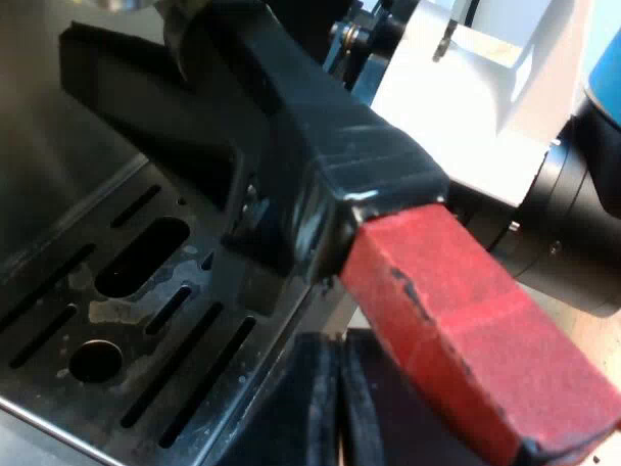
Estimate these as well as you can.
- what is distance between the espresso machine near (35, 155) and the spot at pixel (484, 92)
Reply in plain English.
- Somewhere around 0.173 metres.
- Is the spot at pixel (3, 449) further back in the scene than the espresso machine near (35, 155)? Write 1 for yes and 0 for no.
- 0
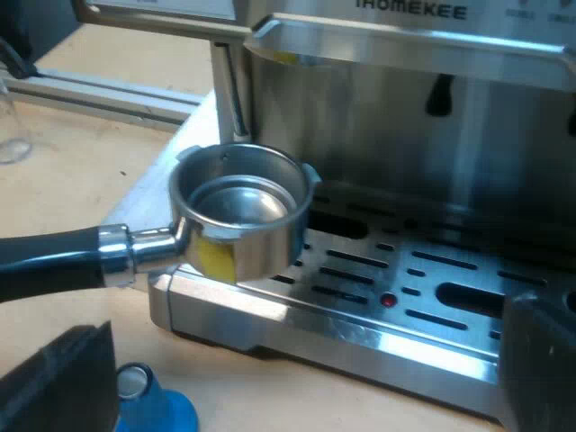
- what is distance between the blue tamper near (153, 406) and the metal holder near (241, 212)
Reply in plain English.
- Somewhere around 0.127 metres.
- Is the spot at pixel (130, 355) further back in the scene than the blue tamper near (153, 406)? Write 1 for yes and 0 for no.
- 1
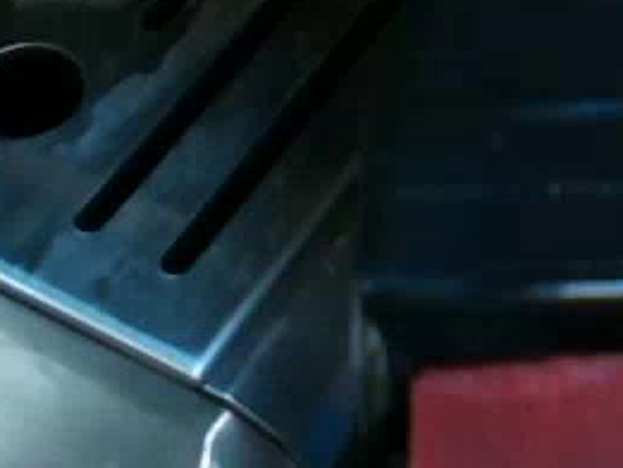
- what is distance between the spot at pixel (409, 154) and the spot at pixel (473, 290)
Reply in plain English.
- Somewhere around 0.013 metres.
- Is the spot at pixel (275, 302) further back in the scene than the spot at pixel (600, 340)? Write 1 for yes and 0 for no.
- 1
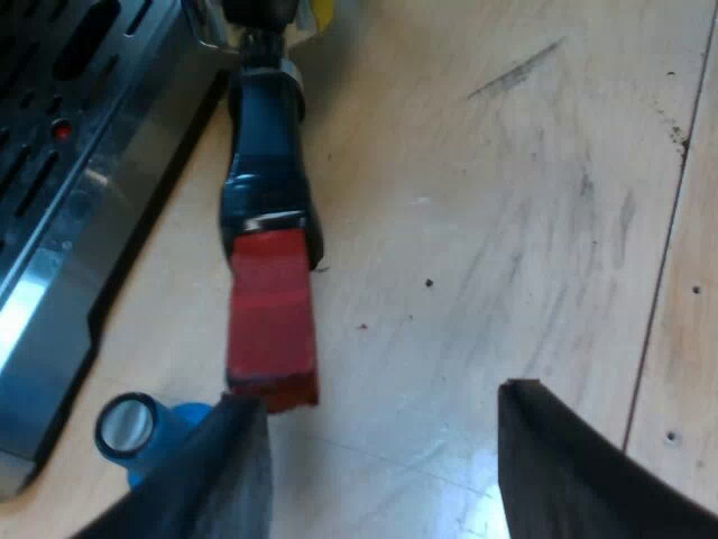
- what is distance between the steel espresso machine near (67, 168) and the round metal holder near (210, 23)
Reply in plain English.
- Somewhere around 0.099 metres.
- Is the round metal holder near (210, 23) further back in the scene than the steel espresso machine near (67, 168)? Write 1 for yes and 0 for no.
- 0
